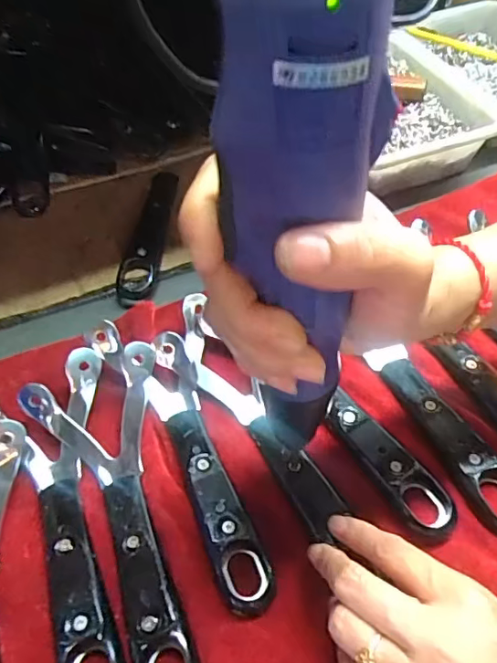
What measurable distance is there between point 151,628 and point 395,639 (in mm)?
119

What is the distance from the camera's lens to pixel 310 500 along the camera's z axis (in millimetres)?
311

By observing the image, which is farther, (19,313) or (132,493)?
(19,313)

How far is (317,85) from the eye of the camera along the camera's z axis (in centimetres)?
13.1

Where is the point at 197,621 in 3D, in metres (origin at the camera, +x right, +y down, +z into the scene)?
(-0.026, 0.150, 0.273)

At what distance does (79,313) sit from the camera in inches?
16.30

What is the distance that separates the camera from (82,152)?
0.521m

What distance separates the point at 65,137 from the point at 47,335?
8.79 inches

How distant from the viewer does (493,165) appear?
1.644 ft

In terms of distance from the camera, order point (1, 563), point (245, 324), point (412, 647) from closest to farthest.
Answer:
point (245, 324)
point (412, 647)
point (1, 563)

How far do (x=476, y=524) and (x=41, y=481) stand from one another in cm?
25.7

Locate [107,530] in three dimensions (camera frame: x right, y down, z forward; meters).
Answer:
(-0.083, 0.117, 0.311)

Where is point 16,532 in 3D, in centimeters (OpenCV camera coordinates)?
(-13.5, 11.8, 30.9)

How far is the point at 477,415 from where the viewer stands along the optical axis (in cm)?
34.1

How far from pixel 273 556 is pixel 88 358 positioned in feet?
0.565

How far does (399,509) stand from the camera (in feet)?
0.992

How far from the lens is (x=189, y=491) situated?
0.310m

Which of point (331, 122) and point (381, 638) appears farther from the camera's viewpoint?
point (381, 638)

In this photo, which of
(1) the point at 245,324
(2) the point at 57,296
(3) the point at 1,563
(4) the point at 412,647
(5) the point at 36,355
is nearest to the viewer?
(1) the point at 245,324

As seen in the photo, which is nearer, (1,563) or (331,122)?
(331,122)

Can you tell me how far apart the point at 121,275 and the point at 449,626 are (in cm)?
32.6

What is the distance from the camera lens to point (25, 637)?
27.6 centimetres

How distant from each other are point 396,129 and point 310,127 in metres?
0.395
